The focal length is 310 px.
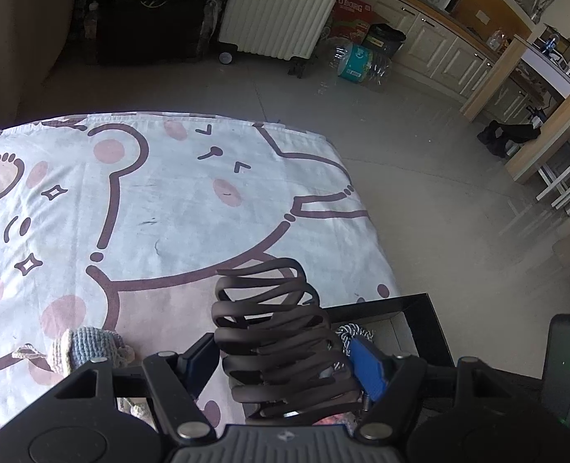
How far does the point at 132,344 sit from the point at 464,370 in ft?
0.84

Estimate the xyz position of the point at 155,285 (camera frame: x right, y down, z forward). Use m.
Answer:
(-0.125, 0.050, 0.277)

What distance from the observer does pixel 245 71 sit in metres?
0.99

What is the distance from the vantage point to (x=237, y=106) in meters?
0.83

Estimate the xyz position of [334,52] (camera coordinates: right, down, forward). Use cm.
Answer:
(21.3, -80.1, 119.6)

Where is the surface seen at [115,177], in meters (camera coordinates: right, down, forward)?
(-0.209, -0.072, 0.339)

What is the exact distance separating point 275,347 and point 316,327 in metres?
0.02

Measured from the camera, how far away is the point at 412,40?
148.3 cm

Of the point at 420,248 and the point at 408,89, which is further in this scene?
the point at 408,89

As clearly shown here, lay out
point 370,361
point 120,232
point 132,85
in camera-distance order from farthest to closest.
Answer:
point 132,85, point 120,232, point 370,361

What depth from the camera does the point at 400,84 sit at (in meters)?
1.52

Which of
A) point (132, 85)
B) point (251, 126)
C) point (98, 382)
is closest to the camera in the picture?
point (98, 382)

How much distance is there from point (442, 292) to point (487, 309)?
18.5 cm

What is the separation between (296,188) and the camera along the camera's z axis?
0.42m

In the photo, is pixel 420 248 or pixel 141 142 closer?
pixel 141 142

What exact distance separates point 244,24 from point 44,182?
2.935 feet

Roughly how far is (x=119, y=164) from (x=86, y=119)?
0.389 ft

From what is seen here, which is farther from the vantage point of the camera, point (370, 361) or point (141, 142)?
point (141, 142)

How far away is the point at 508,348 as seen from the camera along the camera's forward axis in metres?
0.63

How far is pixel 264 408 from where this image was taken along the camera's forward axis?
0.12 metres

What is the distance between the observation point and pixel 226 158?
0.42 meters

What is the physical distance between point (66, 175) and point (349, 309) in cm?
37.0

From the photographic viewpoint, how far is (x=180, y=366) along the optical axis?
9.4 cm
